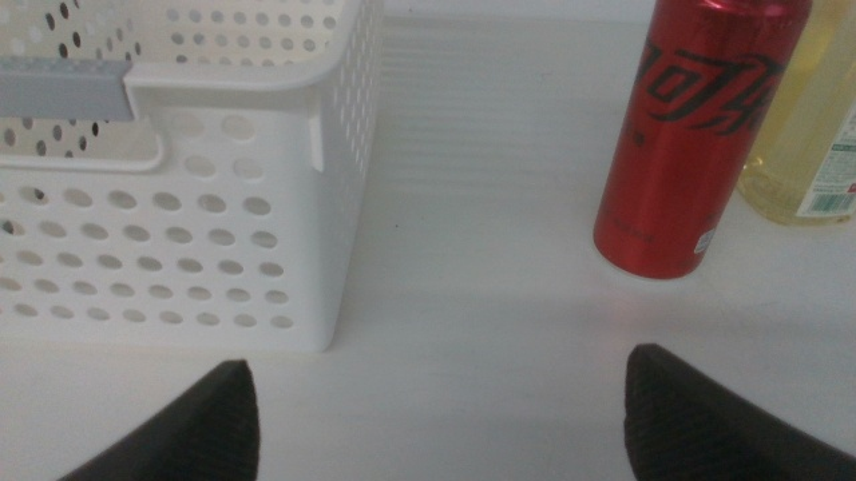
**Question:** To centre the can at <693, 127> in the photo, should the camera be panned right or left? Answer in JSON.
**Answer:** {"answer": "right"}

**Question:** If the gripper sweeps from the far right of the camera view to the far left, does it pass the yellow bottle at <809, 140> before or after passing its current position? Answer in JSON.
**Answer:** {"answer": "before"}

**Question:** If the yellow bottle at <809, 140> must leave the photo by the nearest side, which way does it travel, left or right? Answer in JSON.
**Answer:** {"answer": "right"}

